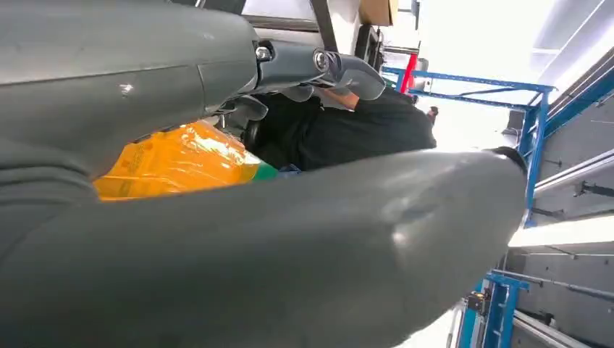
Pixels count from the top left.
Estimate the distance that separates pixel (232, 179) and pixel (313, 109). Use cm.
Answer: approx. 75.4 centimetres
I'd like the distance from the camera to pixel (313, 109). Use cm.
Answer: approx. 127.7 centimetres
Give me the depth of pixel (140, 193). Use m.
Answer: approx. 0.390 metres
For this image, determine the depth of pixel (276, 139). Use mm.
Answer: approx. 1299 millimetres
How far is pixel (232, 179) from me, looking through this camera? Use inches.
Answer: approx. 23.4 inches
